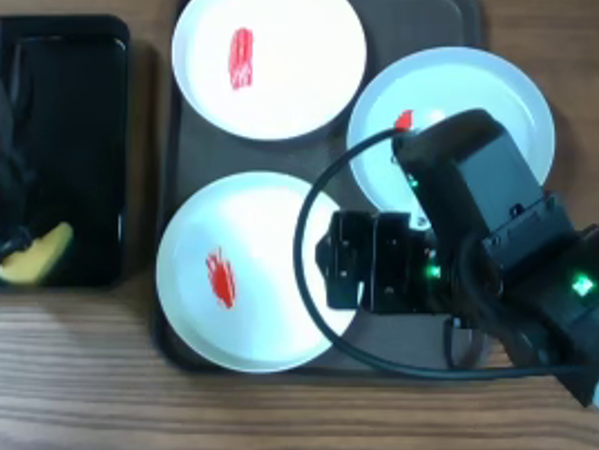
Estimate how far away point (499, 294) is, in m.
0.55
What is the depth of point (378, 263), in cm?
65.5
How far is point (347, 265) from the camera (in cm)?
67.0
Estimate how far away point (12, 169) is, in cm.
74.7
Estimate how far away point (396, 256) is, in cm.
65.9
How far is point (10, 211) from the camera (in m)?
0.78
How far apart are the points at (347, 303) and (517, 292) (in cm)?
17.5
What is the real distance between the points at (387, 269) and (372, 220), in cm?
3.7
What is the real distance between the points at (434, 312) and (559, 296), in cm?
17.6
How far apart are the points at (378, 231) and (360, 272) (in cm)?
3.3
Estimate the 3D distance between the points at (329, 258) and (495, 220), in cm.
20.9
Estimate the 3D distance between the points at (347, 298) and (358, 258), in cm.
2.8
